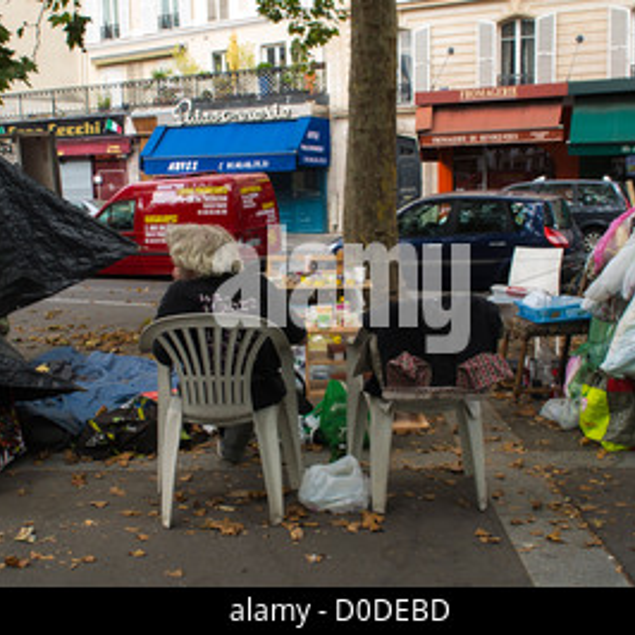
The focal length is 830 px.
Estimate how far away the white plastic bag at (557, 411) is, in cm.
607.0
